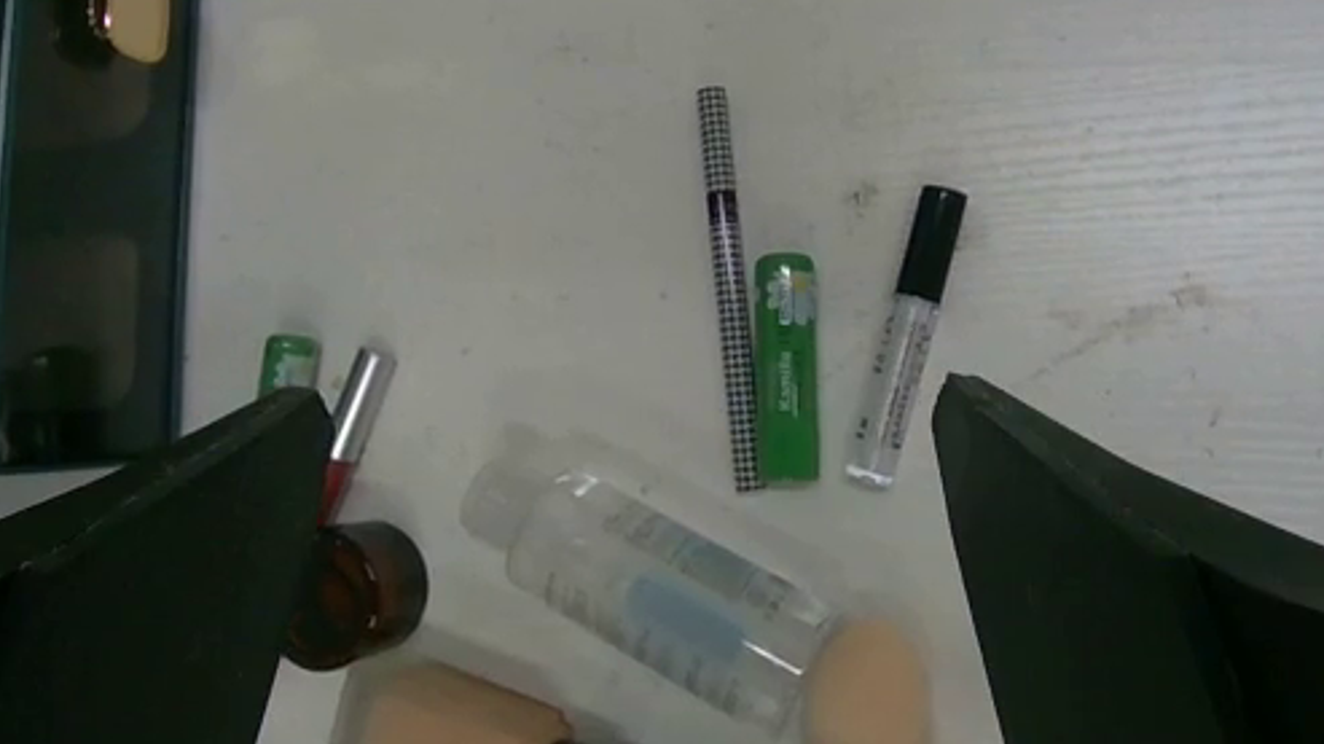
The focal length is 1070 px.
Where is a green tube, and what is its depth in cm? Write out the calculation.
Position in the image: (788, 436)
Edges: (784, 253), (788, 481)
Size in the image = √((788 − 784)² + (481 − 253)²) = 228 px
Actual size ≈ 6.8 cm
Depth = focal length × actual size ÷ size in the image = 1070 × 6.8 ÷ 228 = 31.9 cm
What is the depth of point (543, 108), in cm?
37.1
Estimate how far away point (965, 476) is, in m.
0.136
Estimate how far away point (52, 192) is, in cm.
35.1
